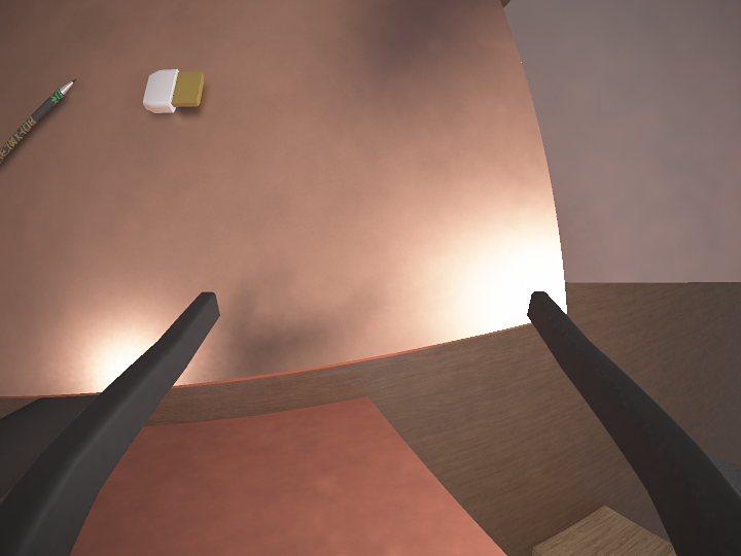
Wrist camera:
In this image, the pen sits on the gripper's left.
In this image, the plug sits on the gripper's left.
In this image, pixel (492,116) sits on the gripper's right.
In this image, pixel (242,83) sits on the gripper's left.
